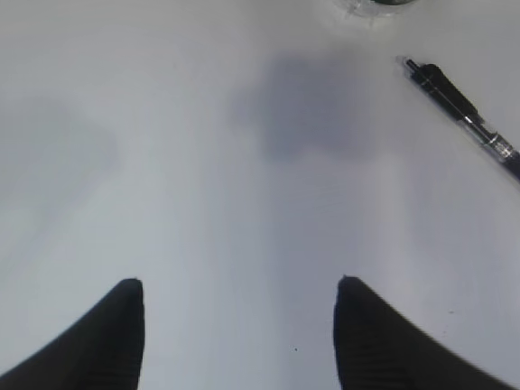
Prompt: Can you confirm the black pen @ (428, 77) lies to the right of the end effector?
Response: yep

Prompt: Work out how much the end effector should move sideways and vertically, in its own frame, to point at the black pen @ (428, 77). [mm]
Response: 123 mm right and 39 mm up

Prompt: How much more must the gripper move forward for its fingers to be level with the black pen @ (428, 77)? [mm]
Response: 194 mm

